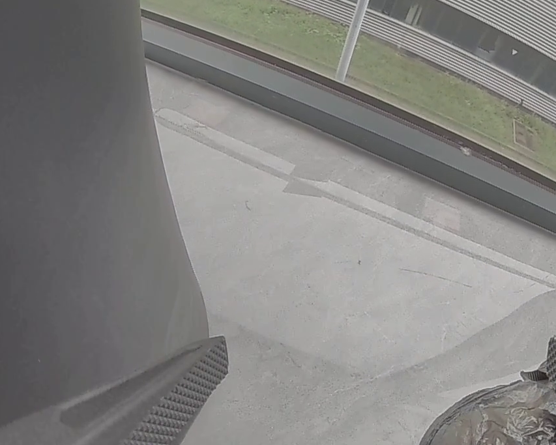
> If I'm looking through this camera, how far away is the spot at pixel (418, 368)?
approximately 15.4 inches
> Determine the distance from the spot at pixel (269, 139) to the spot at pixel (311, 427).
approximately 16.9 inches
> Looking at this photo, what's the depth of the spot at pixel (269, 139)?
approximately 22.6 inches
